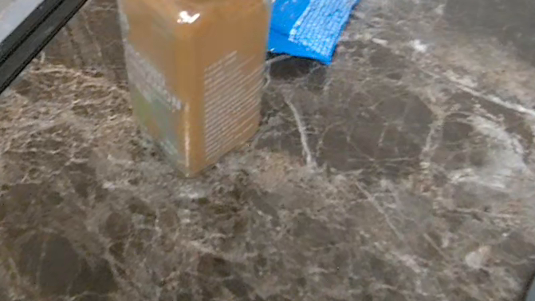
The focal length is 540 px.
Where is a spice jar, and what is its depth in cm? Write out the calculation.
Position in the image: (193, 46)
Endpoints: (121, 25), (270, 4)
Size in pixels = √((270 - 121)² + (25 - 4)²) = 150 px
True size ≈ 5.2 cm
Depth = focal length × true size / size in pixels = 540 × 5.2 / 150 = 18.7 cm
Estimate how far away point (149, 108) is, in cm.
21.1
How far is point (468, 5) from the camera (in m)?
0.296
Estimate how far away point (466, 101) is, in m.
0.253
